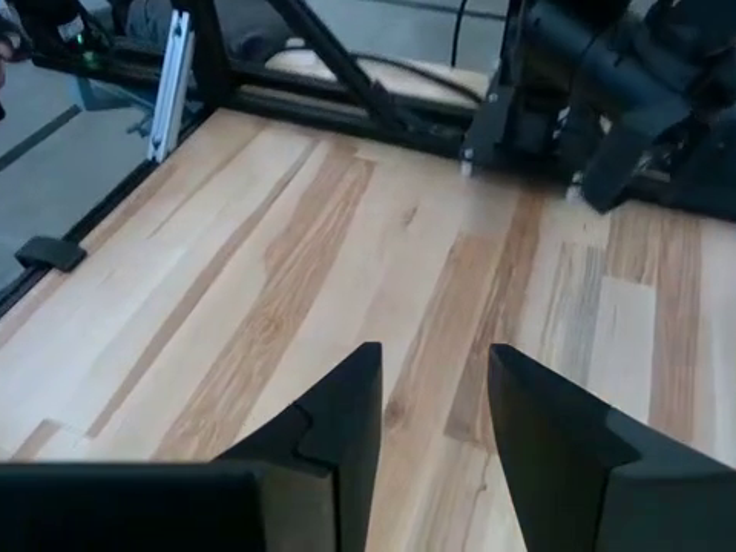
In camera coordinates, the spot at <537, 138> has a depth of 47 cm.
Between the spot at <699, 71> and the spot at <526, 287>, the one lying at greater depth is the spot at <526, 287>.
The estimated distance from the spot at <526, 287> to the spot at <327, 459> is 38 cm.
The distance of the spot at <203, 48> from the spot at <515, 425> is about 57 cm.
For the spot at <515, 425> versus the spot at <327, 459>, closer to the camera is the spot at <327, 459>.
